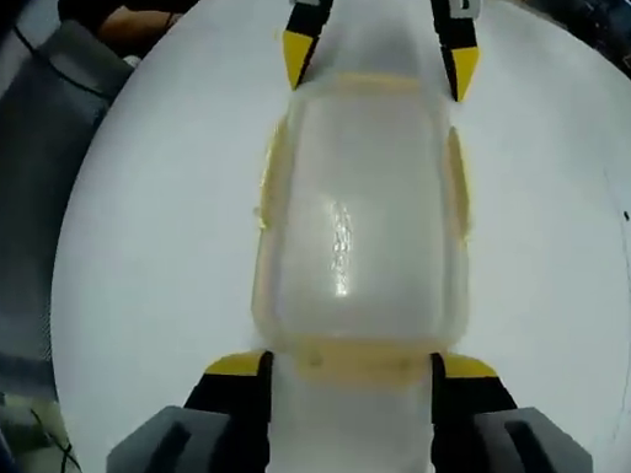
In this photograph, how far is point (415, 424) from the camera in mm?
105

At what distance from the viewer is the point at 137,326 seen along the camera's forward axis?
0.140 metres

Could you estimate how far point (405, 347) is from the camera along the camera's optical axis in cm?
11.8

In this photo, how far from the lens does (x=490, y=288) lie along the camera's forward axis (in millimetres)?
122

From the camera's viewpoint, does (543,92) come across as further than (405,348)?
Yes

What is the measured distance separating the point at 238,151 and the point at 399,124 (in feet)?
0.364

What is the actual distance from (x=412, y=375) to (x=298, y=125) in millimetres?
167

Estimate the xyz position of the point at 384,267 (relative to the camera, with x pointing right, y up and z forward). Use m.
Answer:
(0.035, -0.016, 0.131)

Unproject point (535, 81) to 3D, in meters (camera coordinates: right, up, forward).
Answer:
(0.234, 0.176, 0.169)

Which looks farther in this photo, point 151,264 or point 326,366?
point 151,264

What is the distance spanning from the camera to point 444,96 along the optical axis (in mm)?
165

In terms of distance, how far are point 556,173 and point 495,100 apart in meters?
0.082

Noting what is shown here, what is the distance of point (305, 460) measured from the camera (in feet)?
0.348

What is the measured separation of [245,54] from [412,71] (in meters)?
0.161

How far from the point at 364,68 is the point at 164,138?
0.584 feet

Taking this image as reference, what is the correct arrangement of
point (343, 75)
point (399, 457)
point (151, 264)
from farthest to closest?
1. point (343, 75)
2. point (151, 264)
3. point (399, 457)

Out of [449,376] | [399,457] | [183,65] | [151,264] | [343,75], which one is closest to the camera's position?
[449,376]

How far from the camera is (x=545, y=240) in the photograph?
0.406 feet

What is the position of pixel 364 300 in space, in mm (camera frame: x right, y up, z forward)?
(25, -32, 127)

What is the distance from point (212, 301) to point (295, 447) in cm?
9.6

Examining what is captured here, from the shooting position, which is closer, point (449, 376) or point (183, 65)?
point (449, 376)

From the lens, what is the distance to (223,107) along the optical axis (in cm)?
18.4

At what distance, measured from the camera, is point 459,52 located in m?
0.126
